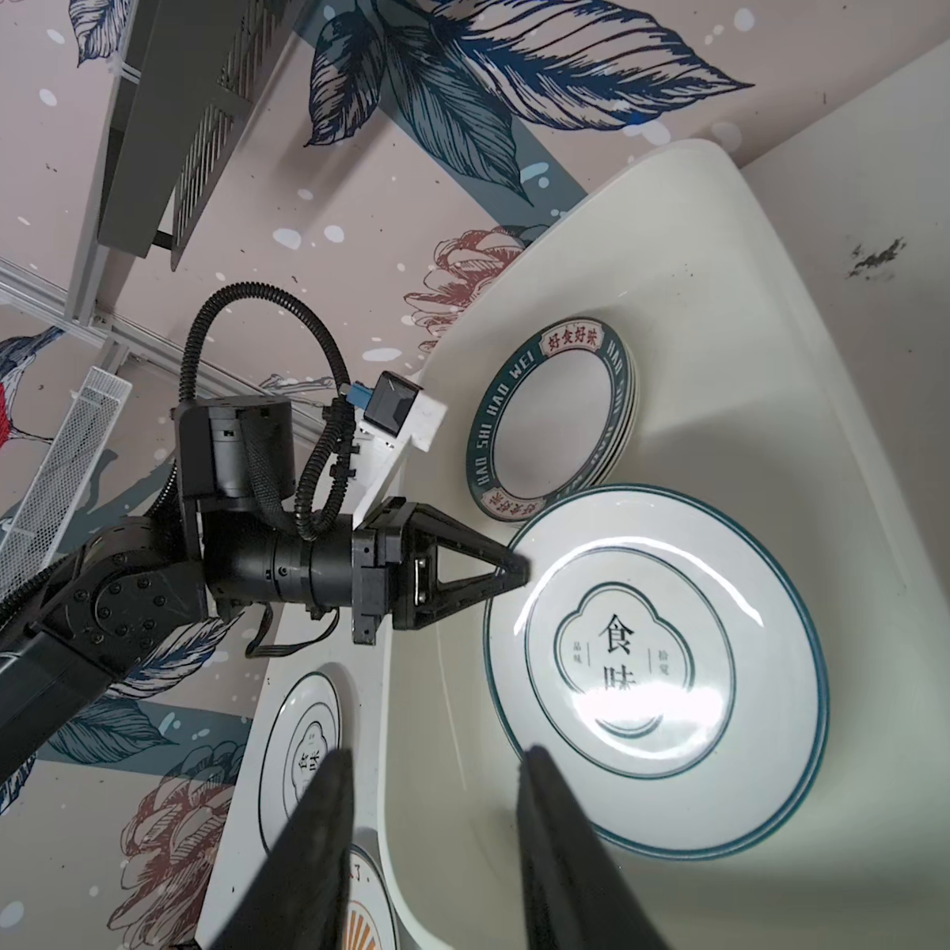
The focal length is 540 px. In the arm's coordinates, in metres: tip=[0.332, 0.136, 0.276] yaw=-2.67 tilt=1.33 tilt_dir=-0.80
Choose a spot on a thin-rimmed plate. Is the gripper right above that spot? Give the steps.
Thin-rimmed plate: at (651, 651)
Going straight down, the gripper lands at: (891, 874)
Gap right in the image: about -0.055 m
Gap up in the image: about 0.095 m
Image right, in the arm's axes = (cos(yaw), sin(yaw)) = (cos(-2.67), sin(-2.67)) = (-0.891, -0.454)
Image up, in the arm's axes = (-sin(yaw), cos(yaw)) = (0.454, -0.891)
Move = gap right * image right + gap up * image up = -0.055 * (-0.891, -0.454) + 0.095 * (0.454, -0.891) = (0.092, -0.060) m
Target = tip + move = (0.332, 0.136) + (0.092, -0.060) = (0.424, 0.076) m
Distance to move = sqrt(0.092^2 + (-0.060)^2) = 0.110 m
Lined up (within 0.02 m)? 0.110 >= 0.02, so no
